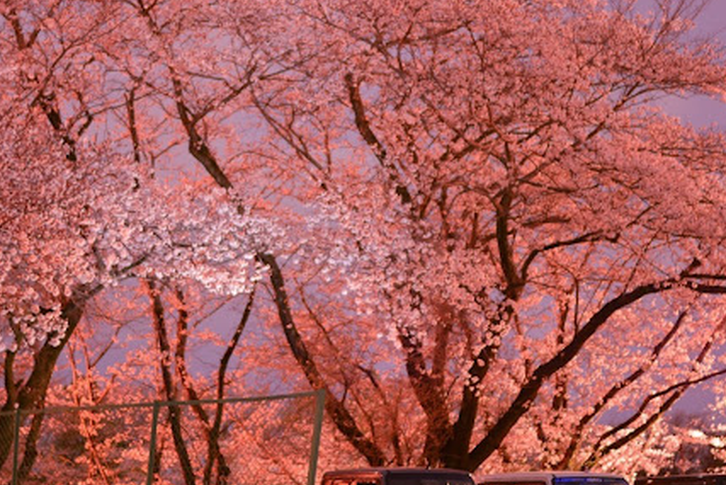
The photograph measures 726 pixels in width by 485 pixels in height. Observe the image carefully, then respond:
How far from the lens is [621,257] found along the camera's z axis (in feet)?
112

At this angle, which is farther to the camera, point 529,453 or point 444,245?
point 529,453

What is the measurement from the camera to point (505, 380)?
34789mm

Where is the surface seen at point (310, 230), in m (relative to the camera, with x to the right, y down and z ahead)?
(-1.11, -0.25, 31.06)

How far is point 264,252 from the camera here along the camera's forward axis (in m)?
31.3

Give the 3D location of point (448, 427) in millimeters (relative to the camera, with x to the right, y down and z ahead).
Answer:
(1819, 3974, 31670)

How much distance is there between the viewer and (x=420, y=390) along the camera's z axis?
3116 cm

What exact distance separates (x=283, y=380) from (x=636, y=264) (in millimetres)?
11999

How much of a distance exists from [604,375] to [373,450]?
28.2 ft

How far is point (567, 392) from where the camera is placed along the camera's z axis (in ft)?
122

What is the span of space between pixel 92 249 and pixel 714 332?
16259 millimetres

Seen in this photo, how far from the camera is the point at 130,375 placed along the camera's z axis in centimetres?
4131

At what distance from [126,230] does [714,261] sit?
11935mm

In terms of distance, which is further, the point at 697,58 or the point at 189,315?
the point at 189,315

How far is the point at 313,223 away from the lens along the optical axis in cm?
3092

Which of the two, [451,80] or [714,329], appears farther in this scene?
[714,329]

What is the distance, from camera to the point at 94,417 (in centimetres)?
3875

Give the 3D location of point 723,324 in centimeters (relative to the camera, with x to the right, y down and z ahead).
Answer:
(905, 205, 3746)

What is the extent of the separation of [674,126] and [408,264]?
22.6 ft

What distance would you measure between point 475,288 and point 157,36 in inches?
351

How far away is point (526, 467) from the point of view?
1470 inches
